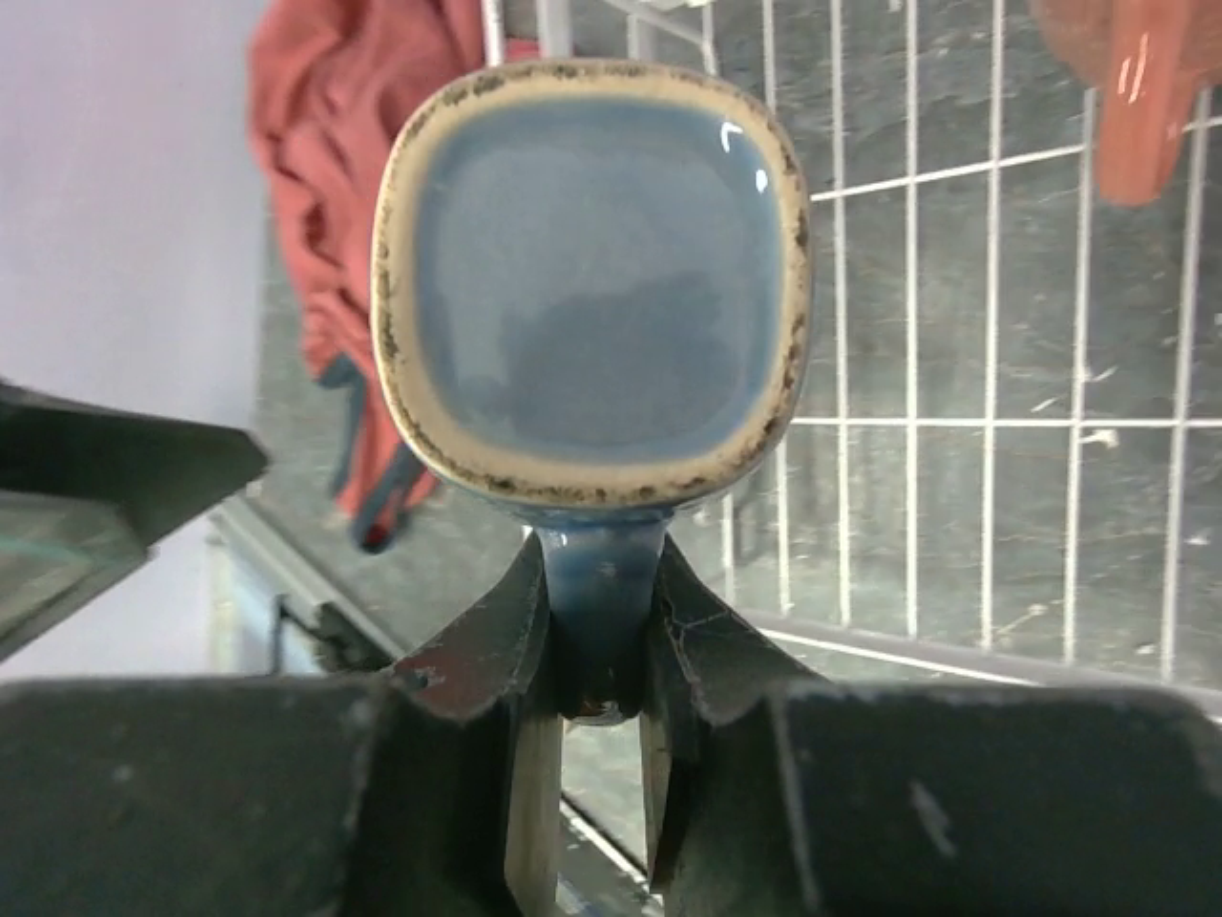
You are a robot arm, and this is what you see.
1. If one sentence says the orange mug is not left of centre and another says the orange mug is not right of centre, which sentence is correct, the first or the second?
the first
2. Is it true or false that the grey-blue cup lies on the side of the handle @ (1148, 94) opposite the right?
true
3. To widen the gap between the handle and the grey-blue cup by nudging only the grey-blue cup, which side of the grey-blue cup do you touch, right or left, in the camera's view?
right
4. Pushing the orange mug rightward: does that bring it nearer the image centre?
no
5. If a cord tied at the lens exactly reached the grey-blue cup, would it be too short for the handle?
yes
